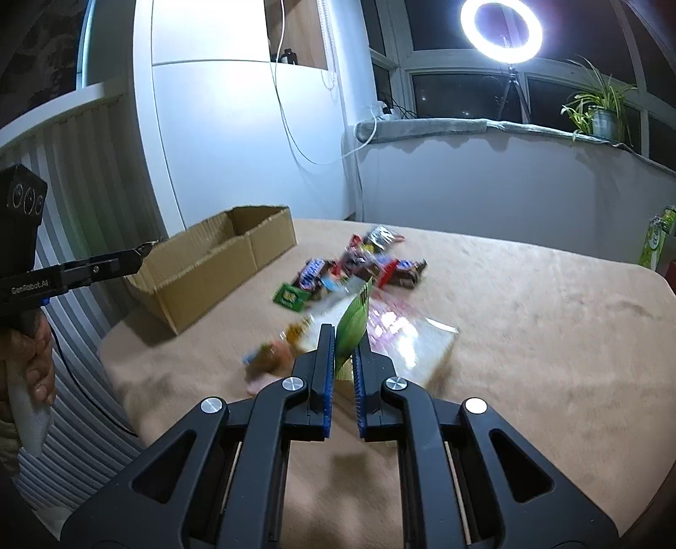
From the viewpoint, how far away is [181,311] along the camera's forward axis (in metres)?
0.252

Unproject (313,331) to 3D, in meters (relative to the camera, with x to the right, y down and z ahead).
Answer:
(-0.019, 0.046, 0.185)

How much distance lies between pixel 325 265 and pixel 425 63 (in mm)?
1465

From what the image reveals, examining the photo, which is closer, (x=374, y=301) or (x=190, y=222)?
(x=374, y=301)

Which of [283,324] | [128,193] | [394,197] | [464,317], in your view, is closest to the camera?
[464,317]

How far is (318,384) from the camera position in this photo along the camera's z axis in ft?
0.269

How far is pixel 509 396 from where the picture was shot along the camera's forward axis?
0.472ft

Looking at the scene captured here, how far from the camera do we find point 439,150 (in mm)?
684

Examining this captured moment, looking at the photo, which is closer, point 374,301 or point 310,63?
point 374,301

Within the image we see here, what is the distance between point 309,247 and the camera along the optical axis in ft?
1.343

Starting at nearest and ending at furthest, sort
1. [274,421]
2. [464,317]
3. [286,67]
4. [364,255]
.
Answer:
1. [274,421]
2. [464,317]
3. [364,255]
4. [286,67]

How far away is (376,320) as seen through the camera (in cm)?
18.3

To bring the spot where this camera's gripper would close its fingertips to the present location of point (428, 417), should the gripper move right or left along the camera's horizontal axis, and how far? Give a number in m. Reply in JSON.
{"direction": "right", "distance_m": 0.024}

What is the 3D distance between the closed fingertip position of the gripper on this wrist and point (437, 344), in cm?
7.3

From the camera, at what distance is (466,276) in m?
0.286

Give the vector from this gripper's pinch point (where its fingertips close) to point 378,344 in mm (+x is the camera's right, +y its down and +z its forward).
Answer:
(25, 14, 38)

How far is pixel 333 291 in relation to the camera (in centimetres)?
22.3

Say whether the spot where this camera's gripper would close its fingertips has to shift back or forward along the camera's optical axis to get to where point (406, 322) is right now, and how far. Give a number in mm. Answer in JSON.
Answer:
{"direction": "forward", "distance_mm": 48}

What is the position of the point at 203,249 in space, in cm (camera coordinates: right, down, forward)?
(-25.1, -3.5, 43.1)

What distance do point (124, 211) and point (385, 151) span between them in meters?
0.744

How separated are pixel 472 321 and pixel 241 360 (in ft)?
0.715

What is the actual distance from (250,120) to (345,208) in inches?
18.55

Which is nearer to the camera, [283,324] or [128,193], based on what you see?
[283,324]

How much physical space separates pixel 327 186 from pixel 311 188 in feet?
0.266

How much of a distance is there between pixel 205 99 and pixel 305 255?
0.366 meters

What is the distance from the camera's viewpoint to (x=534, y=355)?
0.551 ft

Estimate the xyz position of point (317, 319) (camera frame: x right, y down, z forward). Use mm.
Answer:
(-17, 38, 193)
